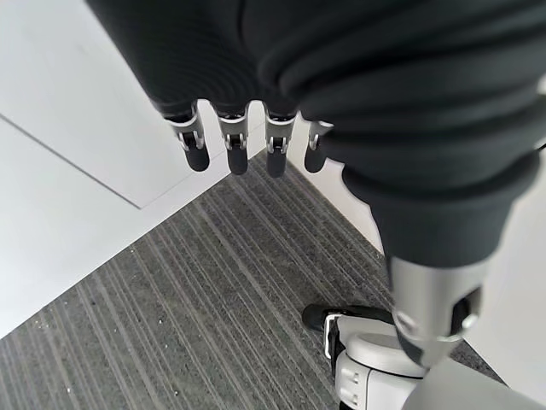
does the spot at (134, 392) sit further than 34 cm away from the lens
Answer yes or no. Yes
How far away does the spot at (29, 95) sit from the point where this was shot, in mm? 328 mm
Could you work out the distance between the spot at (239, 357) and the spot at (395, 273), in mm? 591 mm
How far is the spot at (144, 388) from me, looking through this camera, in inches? 23.0 in
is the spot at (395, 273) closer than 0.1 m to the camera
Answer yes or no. Yes
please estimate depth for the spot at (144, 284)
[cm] 65.5 cm
